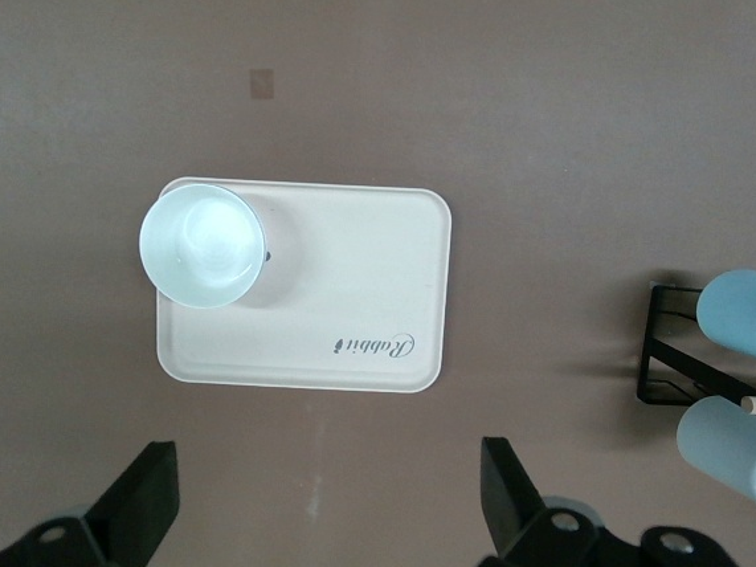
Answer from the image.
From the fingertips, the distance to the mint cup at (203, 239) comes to 408 millimetres.
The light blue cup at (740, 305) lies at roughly 430 millimetres from the camera.
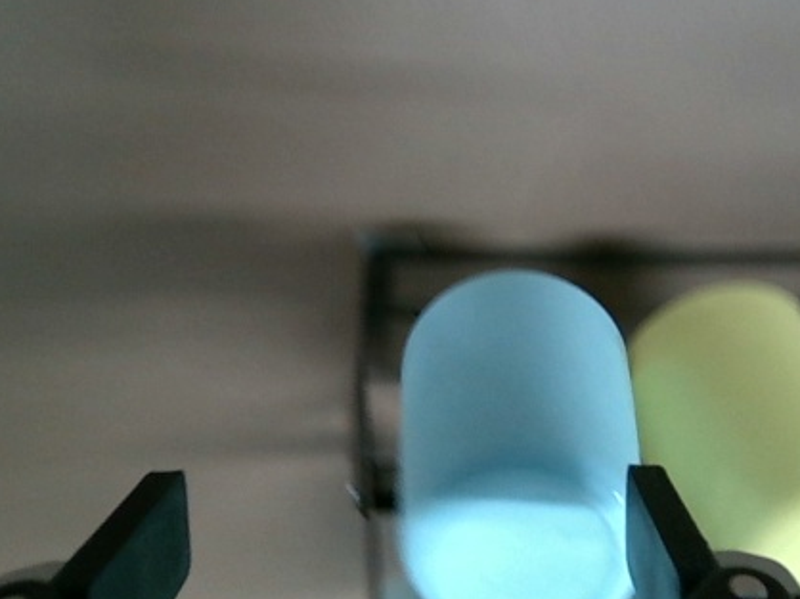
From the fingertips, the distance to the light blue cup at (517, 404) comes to 33 millimetres.
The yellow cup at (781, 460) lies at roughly 184 millimetres from the camera.
